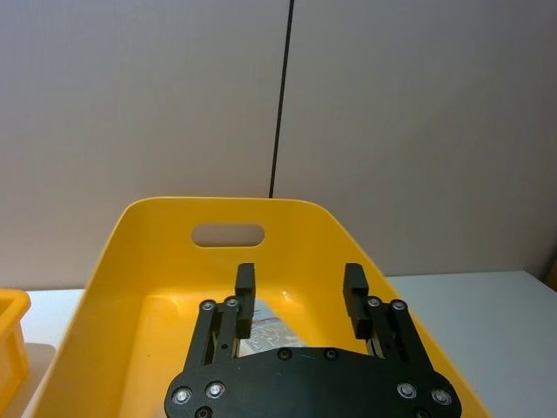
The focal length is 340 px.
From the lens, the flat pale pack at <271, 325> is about 32.6 cm away.
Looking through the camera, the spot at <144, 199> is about 33.1 cm away.
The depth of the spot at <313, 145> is 37.1 cm.
